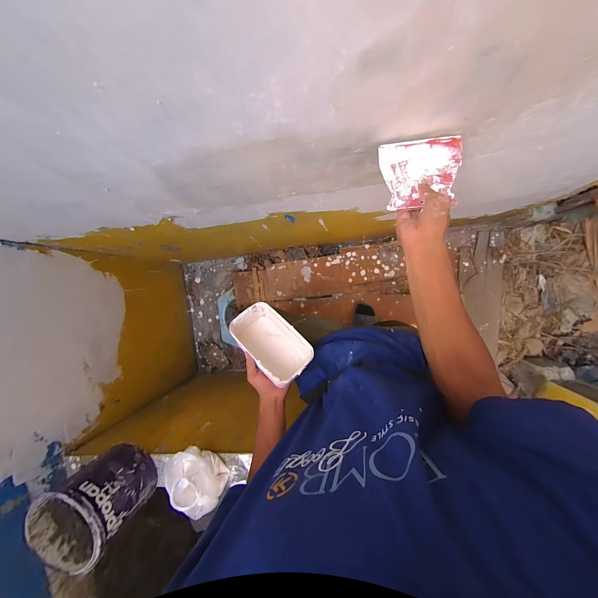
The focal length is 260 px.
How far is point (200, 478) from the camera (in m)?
0.614
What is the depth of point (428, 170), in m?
0.414
